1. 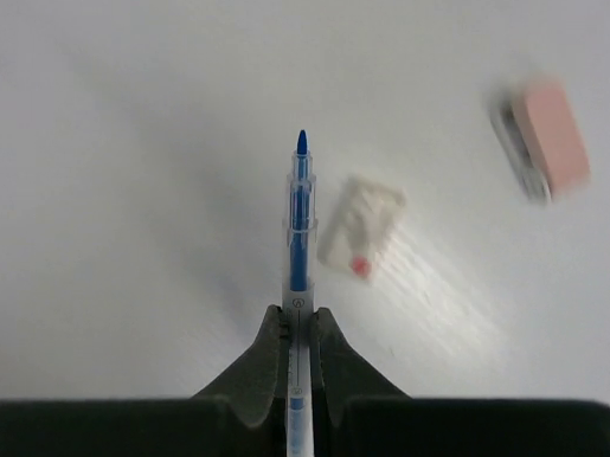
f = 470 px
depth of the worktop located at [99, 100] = 0.28 meters
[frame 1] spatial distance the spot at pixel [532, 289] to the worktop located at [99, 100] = 0.29 meters
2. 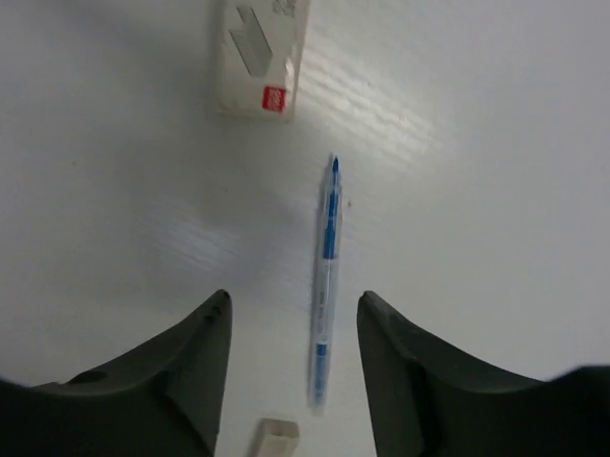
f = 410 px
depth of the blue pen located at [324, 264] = 0.20 meters
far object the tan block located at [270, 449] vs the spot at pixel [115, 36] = the tan block located at [270, 449]
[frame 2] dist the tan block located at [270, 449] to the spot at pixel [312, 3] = 0.23 meters
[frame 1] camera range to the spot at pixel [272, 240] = 0.28 meters
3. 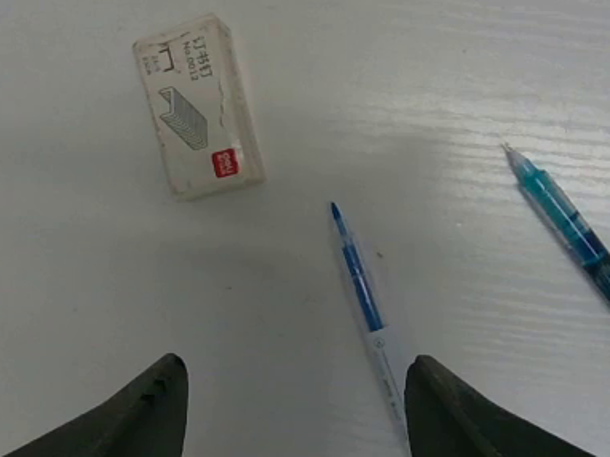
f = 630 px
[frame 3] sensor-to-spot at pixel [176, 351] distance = 0.23 meters
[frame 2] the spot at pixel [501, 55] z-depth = 0.17 meters
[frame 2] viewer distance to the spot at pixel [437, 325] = 0.22 meters
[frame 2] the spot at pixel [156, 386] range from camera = 0.07 meters
